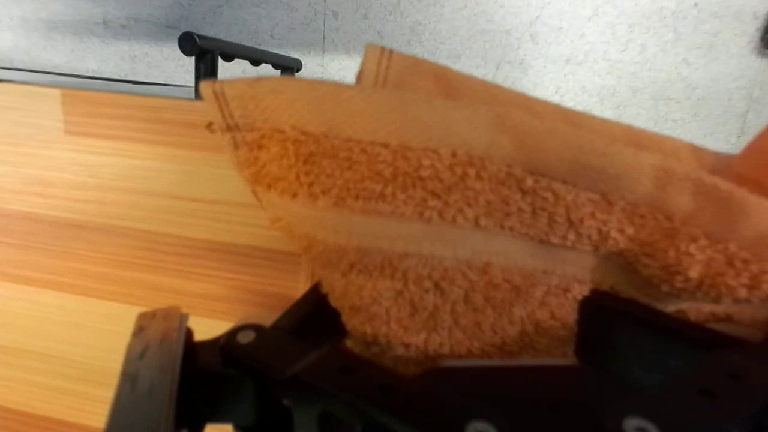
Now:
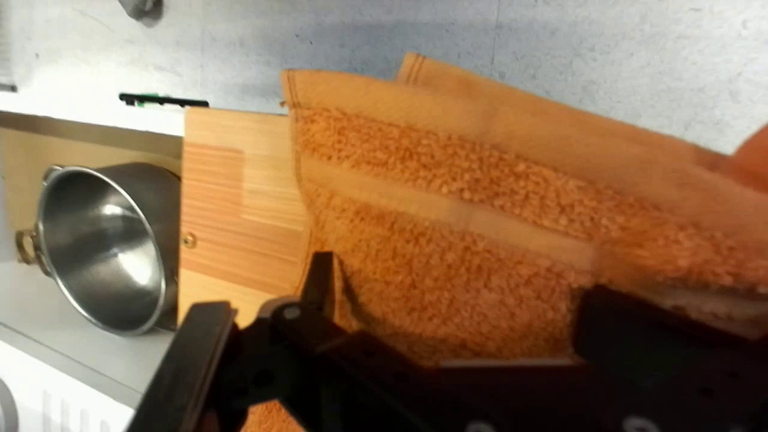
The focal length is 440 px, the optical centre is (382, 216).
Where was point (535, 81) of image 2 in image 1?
[368, 16]
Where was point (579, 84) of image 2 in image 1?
[409, 20]
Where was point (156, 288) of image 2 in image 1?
out of view
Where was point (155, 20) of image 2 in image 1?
out of view
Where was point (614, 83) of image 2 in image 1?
[440, 20]
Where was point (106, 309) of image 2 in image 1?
out of view
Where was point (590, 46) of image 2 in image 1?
out of view
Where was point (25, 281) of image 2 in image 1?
out of view
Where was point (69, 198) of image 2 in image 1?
out of view
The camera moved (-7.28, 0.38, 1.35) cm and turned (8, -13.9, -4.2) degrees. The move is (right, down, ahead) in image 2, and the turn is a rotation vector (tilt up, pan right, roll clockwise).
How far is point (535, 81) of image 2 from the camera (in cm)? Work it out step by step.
Match in image 1: (368, 16)
Lens distortion: small
With the camera's turn undone = (368, 16) rotated by (-8, 13.9, 4.2) degrees = (486, 86)
Shift in x = 486 - 535 = -49 px
Pixels from centre = 486 - 382 = 104 px
Depth = (focal length * move right - pixels from centre * move ahead) / shift = (440 * (-7.28) - 104 * 1.35) / (-49) = (-3203.2 - 140.4) / (-49) = -3343.6 / (-49) = 68.2 cm
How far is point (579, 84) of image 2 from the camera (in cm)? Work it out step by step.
Match in image 1: (409, 20)
Lens distortion: small
With the camera's turn undone = (409, 20) rotated by (-8, 13.9, 4.2) degrees = (528, 89)
Shift in x = 528 - 579 = -51 px
Pixels from centre = 528 - 382 = 146 px
Depth = (focal length * move right - pixels from centre * move ahead) / shift = (440 * (-7.28) - 146 * 1.35) / (-51) = (-3203.2 - 197.1) / (-51) = -3400.3 / (-51) = 66.7 cm
